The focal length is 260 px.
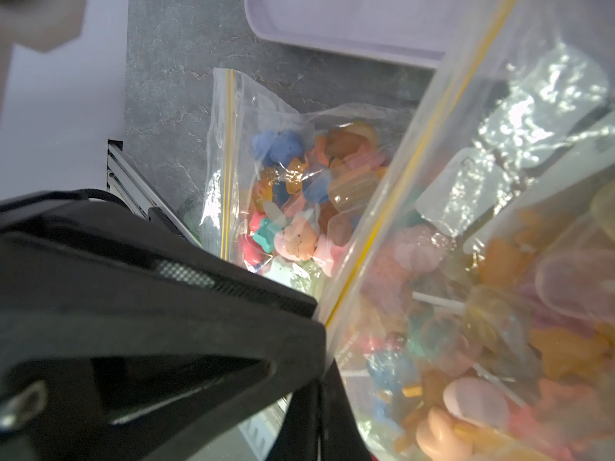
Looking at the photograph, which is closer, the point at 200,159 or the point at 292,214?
the point at 292,214

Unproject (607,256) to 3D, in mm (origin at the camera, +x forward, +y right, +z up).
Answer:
(76, 92, -7)

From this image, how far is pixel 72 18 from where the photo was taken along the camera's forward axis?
62 millimetres

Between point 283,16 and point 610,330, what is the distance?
217 mm

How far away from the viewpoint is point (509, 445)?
93 mm

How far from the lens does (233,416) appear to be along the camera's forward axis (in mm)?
71

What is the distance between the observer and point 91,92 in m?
0.408

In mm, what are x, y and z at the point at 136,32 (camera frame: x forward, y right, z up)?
(346, -227, 246)

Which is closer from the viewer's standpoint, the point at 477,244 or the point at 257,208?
the point at 477,244

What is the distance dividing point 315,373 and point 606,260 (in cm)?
9.4

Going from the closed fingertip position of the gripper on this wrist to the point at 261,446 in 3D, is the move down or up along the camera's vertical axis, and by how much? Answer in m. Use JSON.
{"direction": "down", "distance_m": 0.135}

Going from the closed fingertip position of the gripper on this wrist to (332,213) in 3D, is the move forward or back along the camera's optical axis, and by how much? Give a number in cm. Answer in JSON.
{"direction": "forward", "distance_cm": 4.0}

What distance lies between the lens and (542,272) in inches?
3.38

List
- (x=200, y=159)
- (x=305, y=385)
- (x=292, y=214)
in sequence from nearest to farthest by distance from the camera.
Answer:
(x=305, y=385)
(x=292, y=214)
(x=200, y=159)

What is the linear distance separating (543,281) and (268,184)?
0.148m

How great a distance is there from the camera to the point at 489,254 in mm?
95

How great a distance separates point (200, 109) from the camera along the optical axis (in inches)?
10.14

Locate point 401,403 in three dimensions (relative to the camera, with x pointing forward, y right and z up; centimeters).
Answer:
(11.8, 4.3, -7.4)

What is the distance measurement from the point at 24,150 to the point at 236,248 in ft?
1.470

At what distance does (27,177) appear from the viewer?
1.408 ft

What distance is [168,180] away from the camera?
1.058 ft

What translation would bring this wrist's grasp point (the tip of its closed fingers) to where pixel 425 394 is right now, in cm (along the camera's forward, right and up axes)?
(1.4, 4.7, -1.6)

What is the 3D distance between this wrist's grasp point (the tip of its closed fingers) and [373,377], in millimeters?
46

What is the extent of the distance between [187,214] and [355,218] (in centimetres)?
23.4

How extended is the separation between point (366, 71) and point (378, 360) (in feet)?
0.461

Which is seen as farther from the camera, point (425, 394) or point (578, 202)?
point (425, 394)

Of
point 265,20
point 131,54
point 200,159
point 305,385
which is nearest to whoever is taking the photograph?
point 305,385
